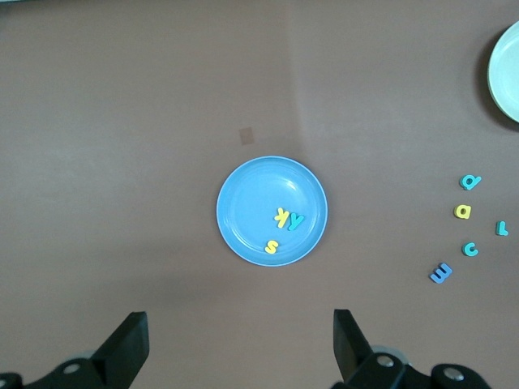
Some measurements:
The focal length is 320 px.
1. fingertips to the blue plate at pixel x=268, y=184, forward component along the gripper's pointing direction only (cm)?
41.7
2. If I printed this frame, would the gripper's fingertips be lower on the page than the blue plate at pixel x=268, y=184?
yes
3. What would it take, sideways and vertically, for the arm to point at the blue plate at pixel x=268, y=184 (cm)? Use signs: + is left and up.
[-2.0, 5.1]
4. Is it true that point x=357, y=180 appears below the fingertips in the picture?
no
